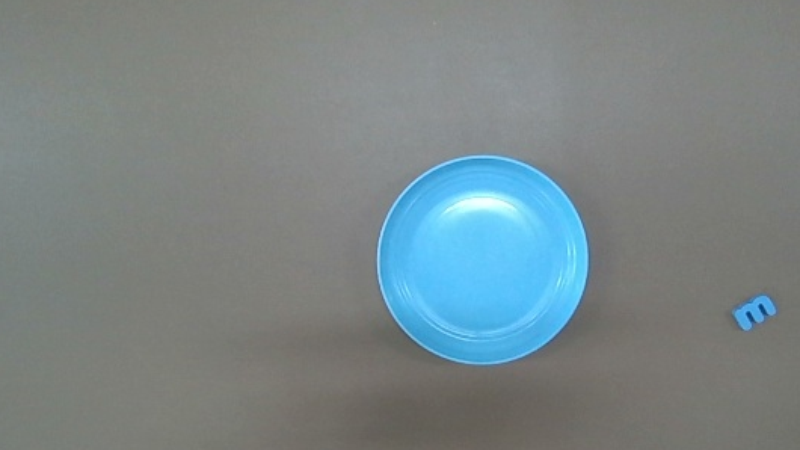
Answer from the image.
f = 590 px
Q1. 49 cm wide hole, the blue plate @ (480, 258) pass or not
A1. Yes.

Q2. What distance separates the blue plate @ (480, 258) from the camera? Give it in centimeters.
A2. 56.4 cm.

